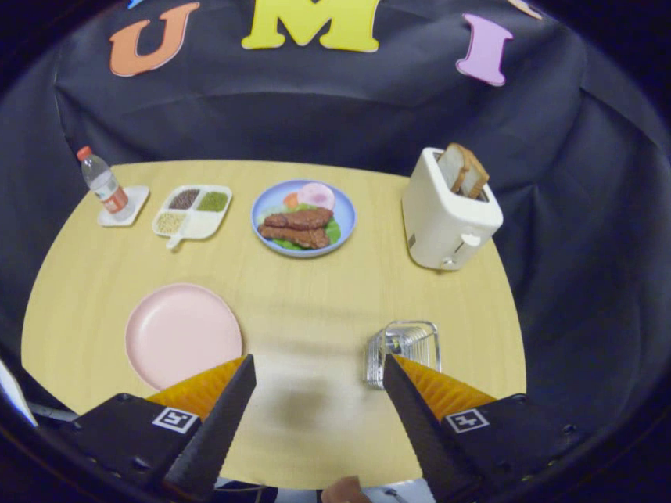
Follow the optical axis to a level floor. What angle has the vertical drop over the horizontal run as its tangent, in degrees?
about 56°

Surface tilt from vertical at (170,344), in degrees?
about 86°

